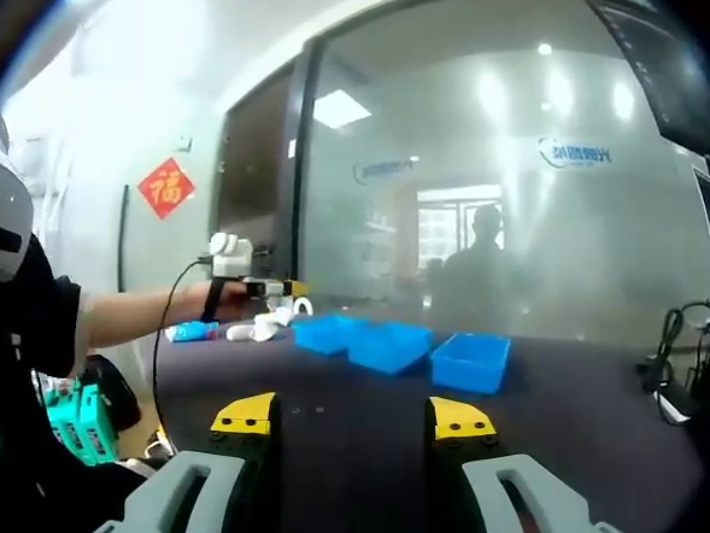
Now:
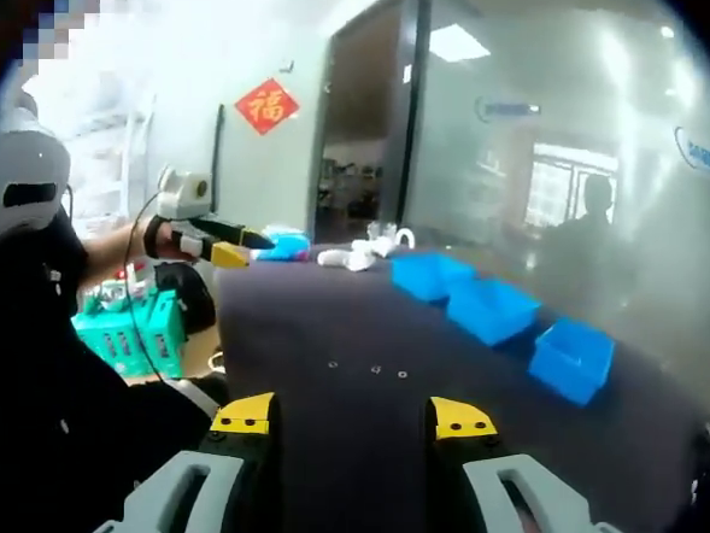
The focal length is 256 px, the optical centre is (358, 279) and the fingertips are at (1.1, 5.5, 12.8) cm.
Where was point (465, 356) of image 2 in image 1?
[374, 385]
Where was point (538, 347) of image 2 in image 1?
[434, 361]
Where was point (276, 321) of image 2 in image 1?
[204, 388]
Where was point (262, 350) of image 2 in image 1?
[196, 416]
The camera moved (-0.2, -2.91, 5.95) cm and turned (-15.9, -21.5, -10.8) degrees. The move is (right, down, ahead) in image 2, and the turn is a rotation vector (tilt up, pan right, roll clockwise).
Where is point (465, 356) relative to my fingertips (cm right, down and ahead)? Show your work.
Match in image 1: (374, 385)
Lens distortion: small
Corrected for the turn = (374, 385) rotated by (15.9, 21.5, 10.8) degrees = (458, 324)
Shift in y = 324 - 356 = -32 px
Pixels from centre = 324 - 279 = 45 px
Depth = (focal length * move down - pixels from centre * move ahead) / shift = (256 * (-2.91) - 45 * 5.95) / (-32) = (-744.96 - 267.75) / (-32) = -1012.71 / (-32) = 31.6 cm
Right of the camera: about 14.5 cm
Down from the camera: about 10.4 cm
Offset = (right, down, depth) - fingertips = (14.5, 10.4, 31.6) - (1.1, 5.5, 12.8) = (13.4, 4.9, 18.8) cm
Would closing now pinch that exact spot? no
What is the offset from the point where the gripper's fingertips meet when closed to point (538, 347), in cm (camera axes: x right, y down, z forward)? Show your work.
Match in image 1: (434, 361)
Lens distortion: too large to triangulate
Depth by eye: about 27.0 cm
Right of the camera: about 23.8 cm
Down from the camera: about 9.1 cm
Offset = (right, down, depth) - fingertips = (23.8, 9.1, 27.0) - (1.1, 5.5, 12.8) = (22.7, 3.6, 14.2) cm
Would closing now pinch that exact spot? no
